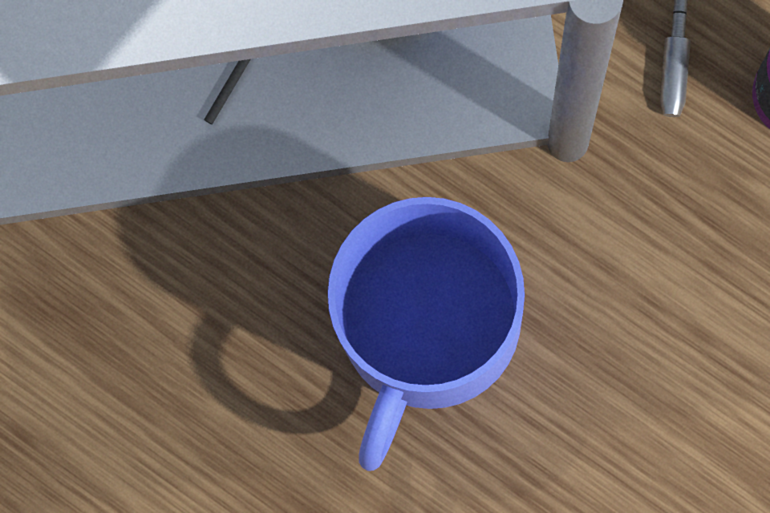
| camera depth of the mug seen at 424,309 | 115.8 centimeters |
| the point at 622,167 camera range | 116.8 centimeters |
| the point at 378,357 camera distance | 115.5 centimeters |
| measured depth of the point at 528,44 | 116.0 centimeters |
